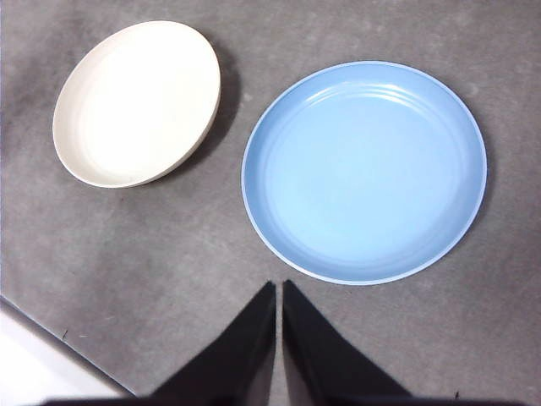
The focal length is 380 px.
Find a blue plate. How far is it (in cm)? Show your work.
Position in the image: (365, 161)
Endpoints: (242, 173), (486, 173)
Apparent size = 486 - 242 = 244 px
Real size: about 20.0 cm
Distance = focal length * real size / apparent size = 380 * 20.0 / 244 = 31.1 cm
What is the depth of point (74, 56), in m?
0.49
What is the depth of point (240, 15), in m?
0.44
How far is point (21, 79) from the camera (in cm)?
50.7
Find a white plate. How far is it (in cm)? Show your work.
Position in the image: (138, 101)
Endpoints: (71, 172), (204, 38)
Apparent size = sqrt((204 - 71)^2 + (172 - 38)^2) = 189 px
Real size: about 19.7 cm
Distance = focal length * real size / apparent size = 380 * 19.7 / 189 = 39.6 cm
